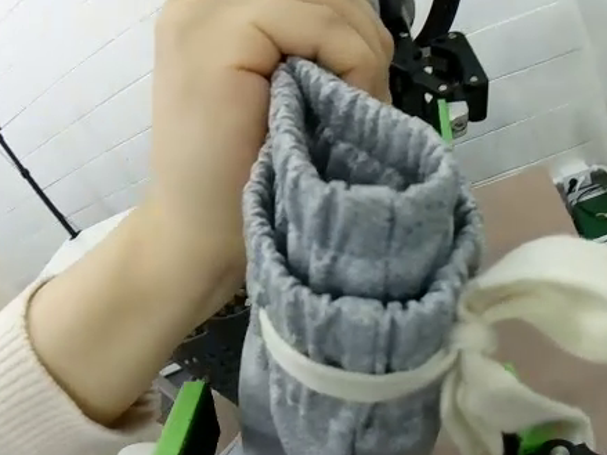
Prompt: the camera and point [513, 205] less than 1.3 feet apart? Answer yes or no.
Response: No.

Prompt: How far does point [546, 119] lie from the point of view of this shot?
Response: 5.4 feet.

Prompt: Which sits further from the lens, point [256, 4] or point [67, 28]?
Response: Point [67, 28].

